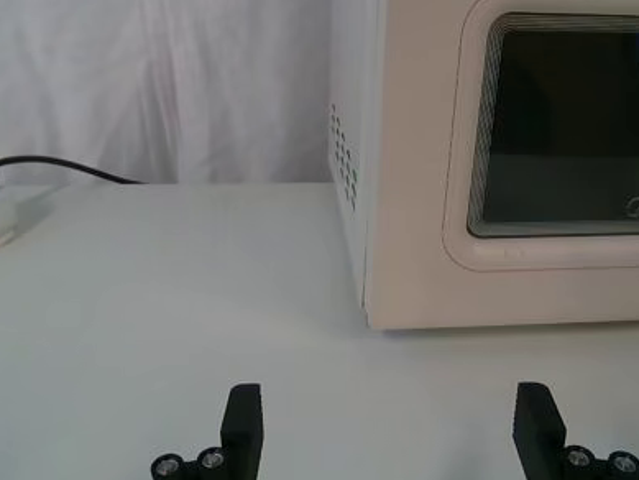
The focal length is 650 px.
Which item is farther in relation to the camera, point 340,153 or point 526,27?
point 340,153

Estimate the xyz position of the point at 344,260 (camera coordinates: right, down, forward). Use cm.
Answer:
(1.9, 1.5, 50.2)

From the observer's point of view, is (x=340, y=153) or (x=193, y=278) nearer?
(x=193, y=278)

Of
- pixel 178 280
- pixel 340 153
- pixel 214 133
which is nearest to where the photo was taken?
pixel 178 280

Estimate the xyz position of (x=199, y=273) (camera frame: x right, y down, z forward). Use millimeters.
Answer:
(-86, 24, 483)

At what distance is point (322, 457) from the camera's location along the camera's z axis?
32.2cm

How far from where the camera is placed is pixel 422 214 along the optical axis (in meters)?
0.36

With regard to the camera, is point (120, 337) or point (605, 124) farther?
point (120, 337)

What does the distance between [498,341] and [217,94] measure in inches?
15.63

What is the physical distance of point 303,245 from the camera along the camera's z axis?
52.2 cm

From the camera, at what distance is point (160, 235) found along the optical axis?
53.6 centimetres

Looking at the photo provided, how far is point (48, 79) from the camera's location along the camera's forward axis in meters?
0.65

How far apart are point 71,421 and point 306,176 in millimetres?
411

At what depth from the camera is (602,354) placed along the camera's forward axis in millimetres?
393

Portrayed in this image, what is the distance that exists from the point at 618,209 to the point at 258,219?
0.30m

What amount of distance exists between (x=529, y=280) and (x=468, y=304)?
3.9 cm

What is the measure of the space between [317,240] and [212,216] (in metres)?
0.10

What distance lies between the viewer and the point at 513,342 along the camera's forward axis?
404 mm

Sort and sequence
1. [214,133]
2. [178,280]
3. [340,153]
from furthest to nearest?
[214,133] > [340,153] > [178,280]

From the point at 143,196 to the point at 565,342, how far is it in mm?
392

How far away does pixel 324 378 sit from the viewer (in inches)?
14.79

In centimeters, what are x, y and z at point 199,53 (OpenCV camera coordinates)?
(-12.0, -18.7, 64.4)

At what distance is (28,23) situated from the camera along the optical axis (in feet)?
2.05
